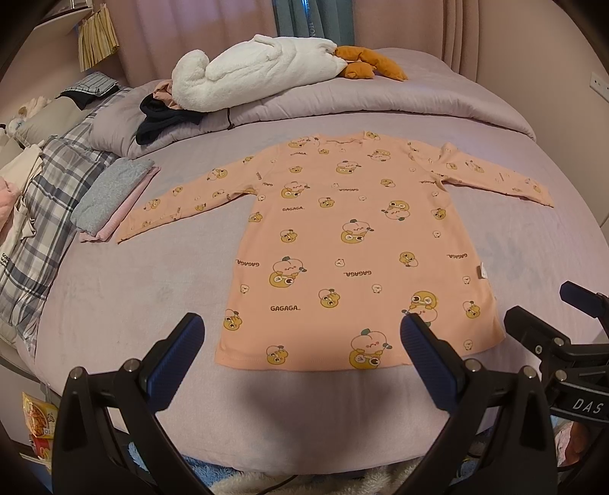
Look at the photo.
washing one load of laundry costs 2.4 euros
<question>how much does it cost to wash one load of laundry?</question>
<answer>it costs 2.4 euros.</answer>
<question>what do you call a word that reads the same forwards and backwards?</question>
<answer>a palindrome</answer>
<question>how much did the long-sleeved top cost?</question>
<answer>i can't tell what it cost from a photo.</answer>
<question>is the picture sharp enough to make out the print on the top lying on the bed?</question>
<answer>yes, the print is clear enough to make out.</answer>
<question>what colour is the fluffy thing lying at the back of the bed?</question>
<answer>white</answer>
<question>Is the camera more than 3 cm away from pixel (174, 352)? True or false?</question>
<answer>True</answer>
